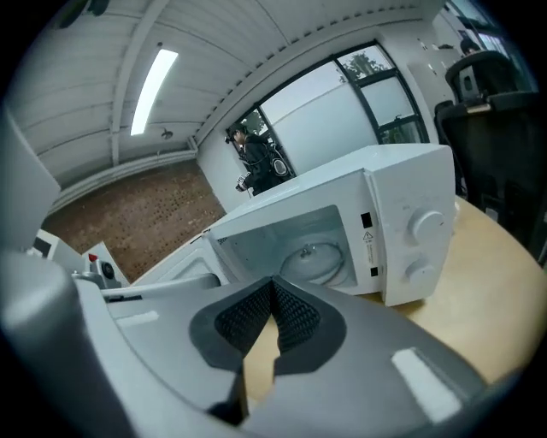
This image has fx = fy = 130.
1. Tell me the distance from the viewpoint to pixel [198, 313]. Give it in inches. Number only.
2.1
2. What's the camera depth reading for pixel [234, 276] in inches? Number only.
12.4
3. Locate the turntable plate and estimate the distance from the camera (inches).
[314, 260], 13.1 inches
